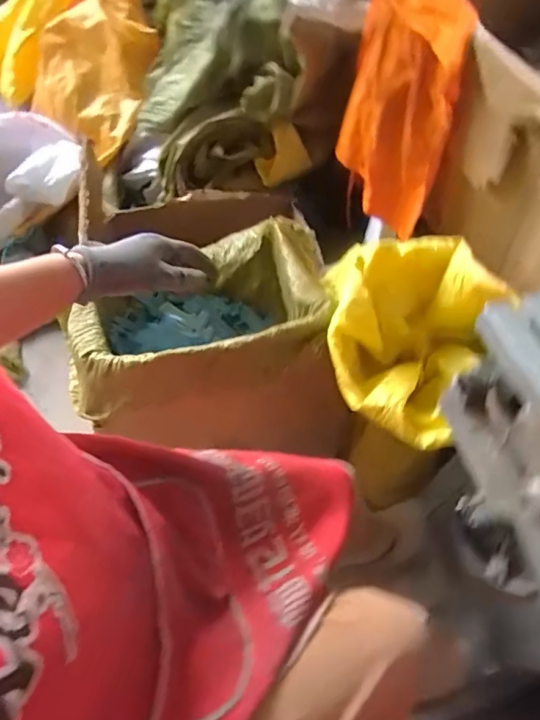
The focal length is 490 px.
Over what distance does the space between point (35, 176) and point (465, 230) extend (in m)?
1.092

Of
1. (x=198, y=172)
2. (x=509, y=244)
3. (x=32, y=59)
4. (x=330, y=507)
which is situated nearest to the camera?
(x=330, y=507)

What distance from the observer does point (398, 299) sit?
0.836 meters

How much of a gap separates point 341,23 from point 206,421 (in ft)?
2.665

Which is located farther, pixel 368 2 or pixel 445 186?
pixel 368 2

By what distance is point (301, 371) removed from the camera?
0.775 metres

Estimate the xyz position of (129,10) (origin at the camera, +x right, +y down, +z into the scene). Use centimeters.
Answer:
(-37.3, -92.5, 129.6)

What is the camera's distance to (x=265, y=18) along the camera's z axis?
1.023 metres

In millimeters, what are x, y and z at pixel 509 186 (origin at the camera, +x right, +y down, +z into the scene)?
(340, -247, 696)

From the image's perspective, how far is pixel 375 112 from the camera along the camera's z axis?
896mm

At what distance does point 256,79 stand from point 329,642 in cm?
104.1

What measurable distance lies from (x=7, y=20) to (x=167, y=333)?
1.362 metres

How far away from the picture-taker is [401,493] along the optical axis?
37.34 inches

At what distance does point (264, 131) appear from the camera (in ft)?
3.764

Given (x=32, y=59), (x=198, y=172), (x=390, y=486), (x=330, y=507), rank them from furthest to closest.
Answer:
(x=32, y=59), (x=198, y=172), (x=390, y=486), (x=330, y=507)

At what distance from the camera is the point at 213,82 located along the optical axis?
1057 millimetres

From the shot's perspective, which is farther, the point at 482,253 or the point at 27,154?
the point at 27,154

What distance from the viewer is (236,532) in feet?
1.720

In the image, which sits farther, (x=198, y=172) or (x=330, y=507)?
(x=198, y=172)

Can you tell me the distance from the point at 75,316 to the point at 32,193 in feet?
2.544

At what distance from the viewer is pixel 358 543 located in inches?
38.94

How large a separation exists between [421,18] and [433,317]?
447mm

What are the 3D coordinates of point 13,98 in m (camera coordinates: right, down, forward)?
(-0.778, -0.795, 1.487)
